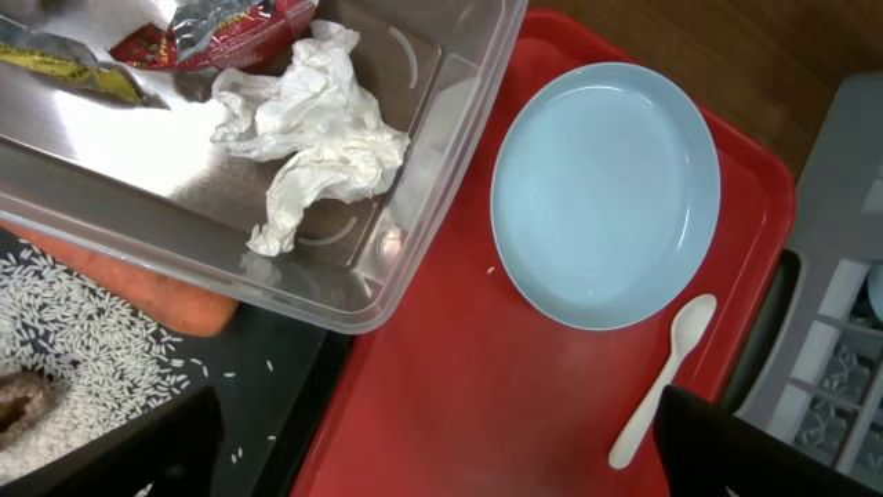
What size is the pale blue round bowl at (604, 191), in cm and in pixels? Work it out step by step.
Actual span ≈ 18.6 cm
Opposite edges: (605, 64), (605, 329)
Span in the image = 329 - 64 = 265 px
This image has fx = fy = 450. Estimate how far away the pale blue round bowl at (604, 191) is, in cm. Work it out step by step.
Depth = focal length · actual span / span in the image = 450 · 18.6 / 265 = 31.6 cm
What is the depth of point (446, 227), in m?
0.302
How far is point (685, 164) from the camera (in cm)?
33.9
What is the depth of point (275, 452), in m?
0.283
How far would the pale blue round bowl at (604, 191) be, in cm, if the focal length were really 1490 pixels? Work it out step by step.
Depth = focal length · actual span / span in the image = 1490 · 18.6 / 265 = 104.6 cm
